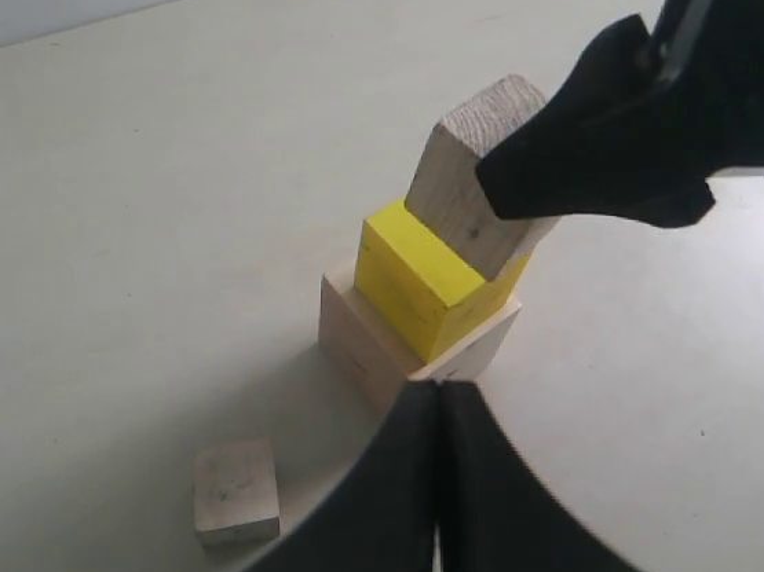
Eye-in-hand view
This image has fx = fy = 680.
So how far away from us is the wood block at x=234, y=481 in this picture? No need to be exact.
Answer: 34 cm
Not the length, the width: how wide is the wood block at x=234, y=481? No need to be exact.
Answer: 4 cm
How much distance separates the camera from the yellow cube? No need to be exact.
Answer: 31 cm
